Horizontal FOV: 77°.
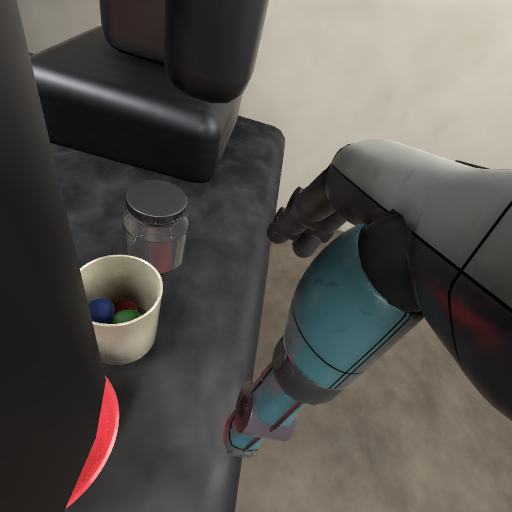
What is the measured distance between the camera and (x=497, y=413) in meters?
1.535

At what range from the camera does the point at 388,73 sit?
4.950 feet

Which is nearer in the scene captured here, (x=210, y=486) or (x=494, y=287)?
(x=494, y=287)

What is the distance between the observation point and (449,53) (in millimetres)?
1425

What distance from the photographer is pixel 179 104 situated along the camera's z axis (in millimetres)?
427

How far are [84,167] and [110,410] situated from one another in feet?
1.144

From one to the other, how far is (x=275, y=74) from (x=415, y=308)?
1729 millimetres

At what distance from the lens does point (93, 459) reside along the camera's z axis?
223 millimetres

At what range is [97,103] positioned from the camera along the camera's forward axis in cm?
41.7

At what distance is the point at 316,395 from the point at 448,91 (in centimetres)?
186.0

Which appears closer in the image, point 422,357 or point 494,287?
point 494,287

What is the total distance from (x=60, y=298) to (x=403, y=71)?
182.5 centimetres

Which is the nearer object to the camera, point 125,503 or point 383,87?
point 125,503

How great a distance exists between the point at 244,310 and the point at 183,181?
23.1cm

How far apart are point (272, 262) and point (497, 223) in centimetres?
177.9

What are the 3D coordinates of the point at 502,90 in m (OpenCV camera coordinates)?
(1.140, -0.766, 1.499)

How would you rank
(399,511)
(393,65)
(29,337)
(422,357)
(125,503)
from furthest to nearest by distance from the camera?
(422,357) → (393,65) → (399,511) → (125,503) → (29,337)

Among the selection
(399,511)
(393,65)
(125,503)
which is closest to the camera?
(125,503)

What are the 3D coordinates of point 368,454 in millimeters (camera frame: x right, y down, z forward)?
(441, 778, 1271)

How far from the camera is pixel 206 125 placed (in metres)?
0.428

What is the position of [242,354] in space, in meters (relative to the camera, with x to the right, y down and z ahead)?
(-0.013, 0.098, 0.323)

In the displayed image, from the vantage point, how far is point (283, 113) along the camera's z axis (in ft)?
5.572

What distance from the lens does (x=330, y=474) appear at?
1.192m
